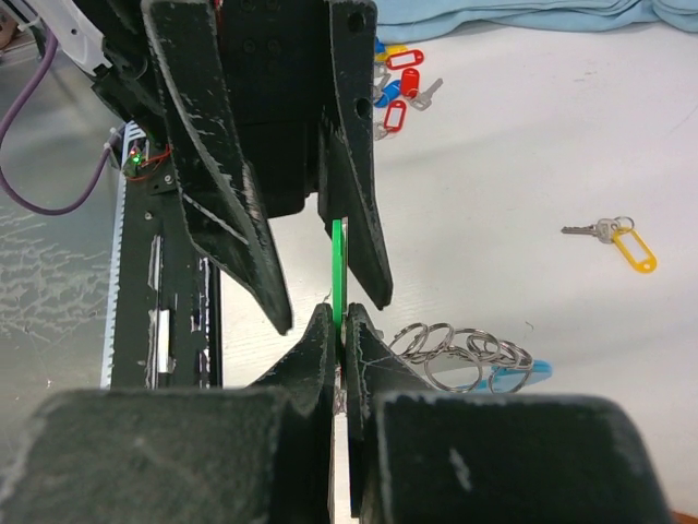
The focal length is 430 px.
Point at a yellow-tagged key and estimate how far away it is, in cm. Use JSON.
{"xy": [644, 261], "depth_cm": 39.4}
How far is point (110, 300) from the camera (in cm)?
49.4
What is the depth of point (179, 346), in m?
0.456
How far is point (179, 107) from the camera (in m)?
0.146
